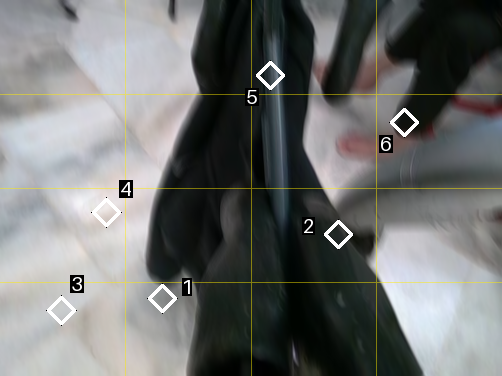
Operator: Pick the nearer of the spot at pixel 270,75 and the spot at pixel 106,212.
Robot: The spot at pixel 270,75
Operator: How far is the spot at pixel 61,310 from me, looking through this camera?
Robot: Roughly 0.736 m
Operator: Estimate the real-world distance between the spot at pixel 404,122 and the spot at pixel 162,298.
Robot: Roughly 0.775 m
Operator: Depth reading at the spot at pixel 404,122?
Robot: Roughly 0.851 m
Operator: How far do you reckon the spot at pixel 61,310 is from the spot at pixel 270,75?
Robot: Roughly 0.847 m
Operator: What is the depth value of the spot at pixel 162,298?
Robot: Roughly 0.776 m
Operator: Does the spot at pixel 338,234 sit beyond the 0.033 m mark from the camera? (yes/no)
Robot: Yes
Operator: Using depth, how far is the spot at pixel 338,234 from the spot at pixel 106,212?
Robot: Roughly 0.885 m
